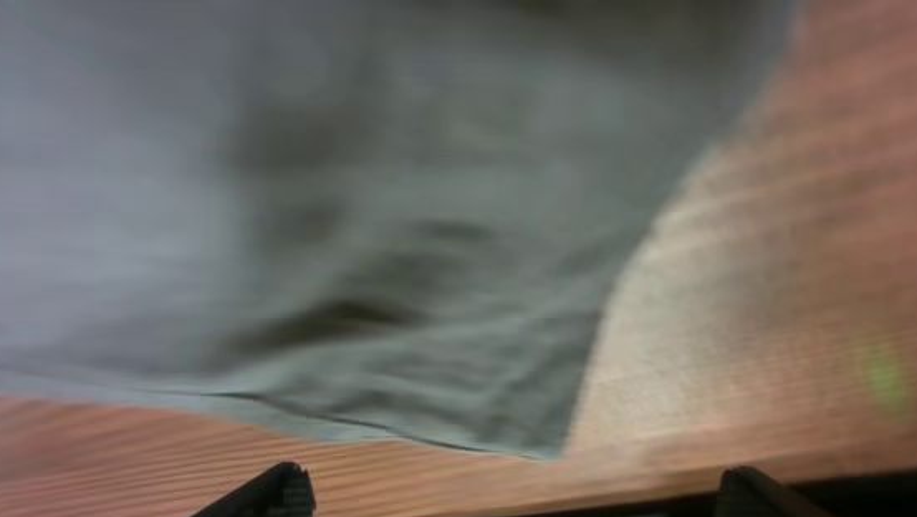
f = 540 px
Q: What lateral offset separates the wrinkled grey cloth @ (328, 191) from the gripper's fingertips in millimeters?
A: Left: 39 millimetres.
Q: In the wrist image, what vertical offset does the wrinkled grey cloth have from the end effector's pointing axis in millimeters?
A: Up: 44 millimetres.
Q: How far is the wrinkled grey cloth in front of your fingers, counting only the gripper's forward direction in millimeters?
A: ~39 millimetres.
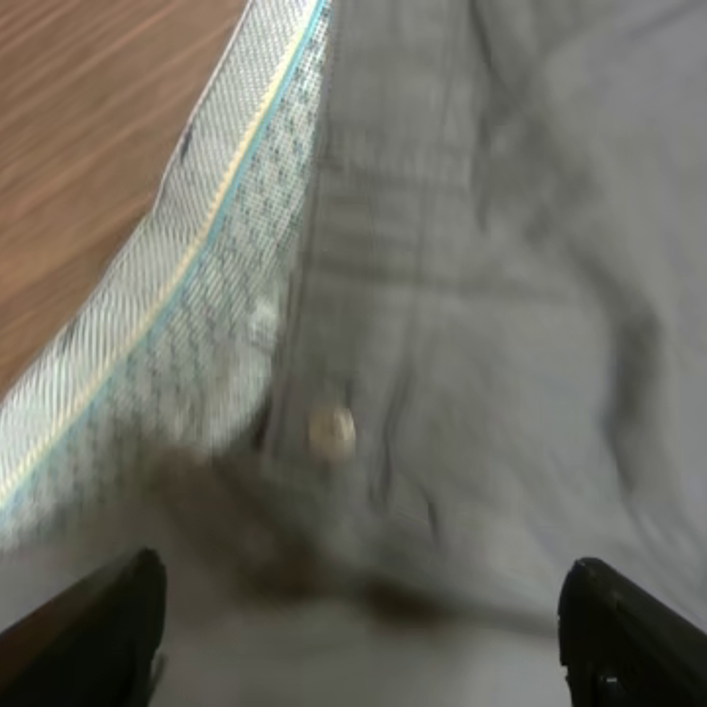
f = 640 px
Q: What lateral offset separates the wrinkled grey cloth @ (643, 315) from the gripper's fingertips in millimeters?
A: Right: 92 millimetres.
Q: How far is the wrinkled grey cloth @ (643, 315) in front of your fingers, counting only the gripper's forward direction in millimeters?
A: ~127 millimetres.
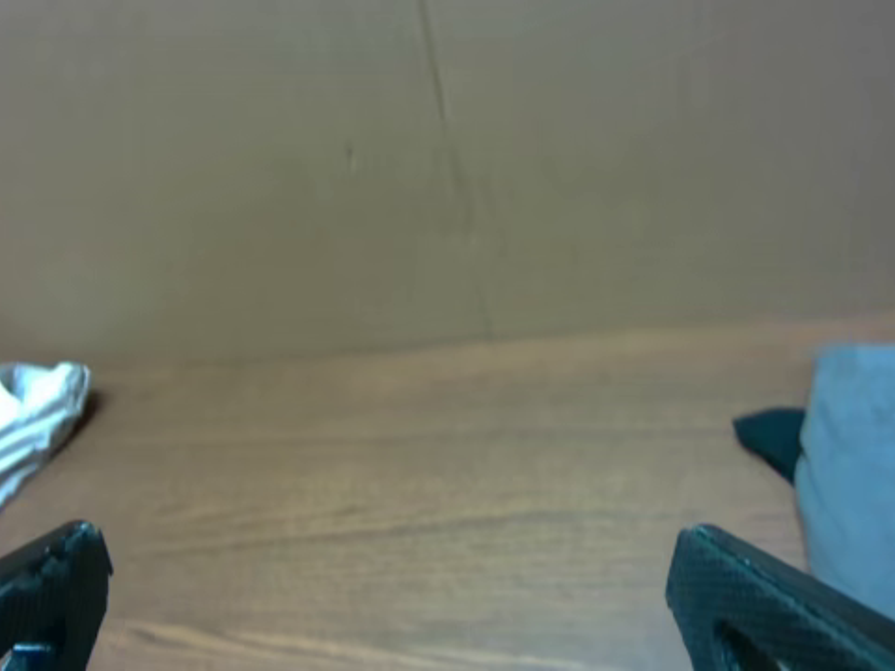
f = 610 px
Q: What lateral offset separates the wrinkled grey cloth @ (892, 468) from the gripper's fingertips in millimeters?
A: Right: 322 millimetres.
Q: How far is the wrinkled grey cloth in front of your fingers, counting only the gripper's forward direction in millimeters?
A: ~244 millimetres.
